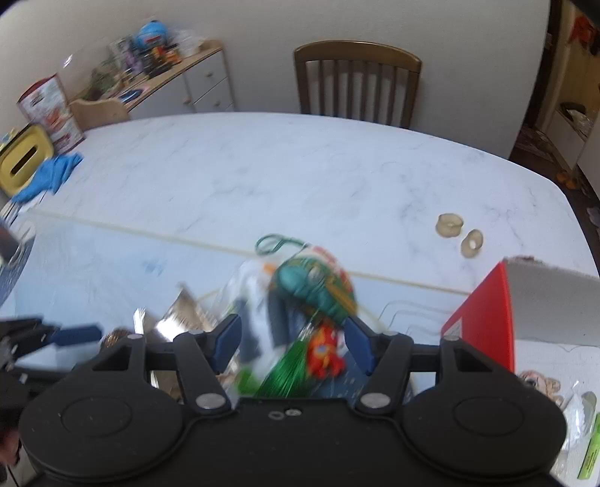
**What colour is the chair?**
Brown.

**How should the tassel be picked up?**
Gently, without tangling or pulling its strands.

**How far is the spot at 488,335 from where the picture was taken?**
0.13 metres

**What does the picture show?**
A black robot gripper is over a white marble-patterned table with a pile of colourful items, including a green tassel, two rolls of tape and an open box, with a wooden chair behind.

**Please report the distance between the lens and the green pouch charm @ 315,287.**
0.20 metres

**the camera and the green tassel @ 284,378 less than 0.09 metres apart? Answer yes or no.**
no

